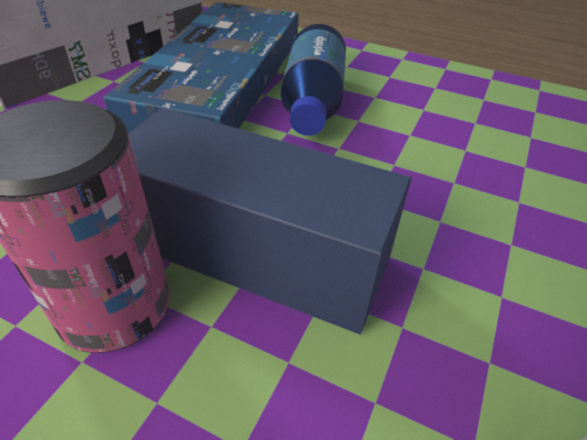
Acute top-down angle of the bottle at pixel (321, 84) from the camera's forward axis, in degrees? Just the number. 5
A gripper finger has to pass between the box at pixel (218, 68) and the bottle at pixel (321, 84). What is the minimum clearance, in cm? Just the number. 1.6
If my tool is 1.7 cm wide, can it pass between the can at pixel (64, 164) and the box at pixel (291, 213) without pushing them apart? no
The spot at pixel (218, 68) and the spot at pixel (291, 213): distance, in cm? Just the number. 24.7
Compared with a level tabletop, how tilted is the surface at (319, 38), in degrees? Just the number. 2
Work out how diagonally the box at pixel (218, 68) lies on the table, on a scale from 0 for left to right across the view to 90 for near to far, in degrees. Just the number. 74
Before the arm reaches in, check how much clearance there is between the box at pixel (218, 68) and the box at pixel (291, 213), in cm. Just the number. 5.5
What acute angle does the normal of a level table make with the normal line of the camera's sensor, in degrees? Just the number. 46
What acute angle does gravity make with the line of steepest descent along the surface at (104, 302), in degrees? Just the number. 0
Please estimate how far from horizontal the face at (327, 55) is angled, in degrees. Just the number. 23
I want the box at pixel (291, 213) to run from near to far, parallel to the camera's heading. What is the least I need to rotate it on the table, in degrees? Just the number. 68
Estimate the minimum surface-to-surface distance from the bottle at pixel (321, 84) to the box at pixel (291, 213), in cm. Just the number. 8.9
